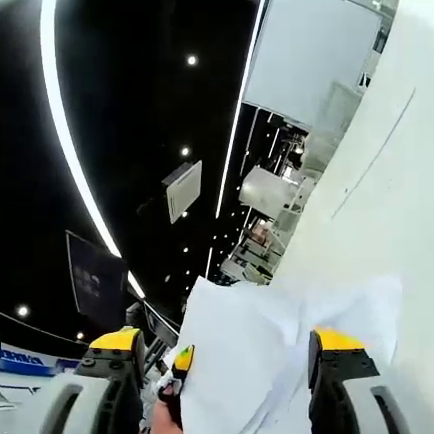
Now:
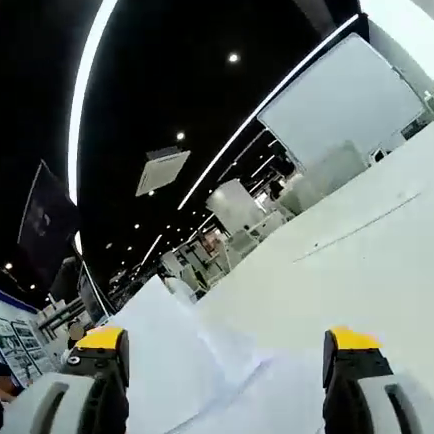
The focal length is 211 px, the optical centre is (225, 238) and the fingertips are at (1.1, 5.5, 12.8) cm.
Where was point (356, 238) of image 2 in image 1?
[375, 170]
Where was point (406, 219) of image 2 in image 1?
[409, 131]
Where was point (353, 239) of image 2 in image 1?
[372, 173]
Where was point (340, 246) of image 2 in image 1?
[364, 185]
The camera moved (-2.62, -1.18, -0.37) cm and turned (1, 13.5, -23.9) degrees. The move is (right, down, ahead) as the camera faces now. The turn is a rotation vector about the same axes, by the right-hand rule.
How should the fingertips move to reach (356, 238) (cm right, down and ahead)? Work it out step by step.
In image 1: (375, 170)
Lens distortion: too large to triangulate
Depth ≈ 27.7 cm
Right of the camera ≈ 19.9 cm
Down from the camera ≈ 0.0 cm
Offset = (right, down, depth) - fingertips = (19.9, 0.0, 27.7) - (1.1, 5.5, 12.8) = (18.8, -5.5, 14.9) cm
Would closing now pinch that exact spot? no
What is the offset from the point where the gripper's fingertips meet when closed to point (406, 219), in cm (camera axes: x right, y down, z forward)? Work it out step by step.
In image 1: (409, 131)
Lens distortion: too large to triangulate
Depth ≈ 19.2 cm
Right of the camera ≈ 22.8 cm
Down from the camera ≈ -2.4 cm
Offset = (right, down, depth) - fingertips = (22.8, -2.4, 19.2) - (1.1, 5.5, 12.8) = (21.7, -7.9, 6.4) cm
Would closing now pinch that exact spot? no
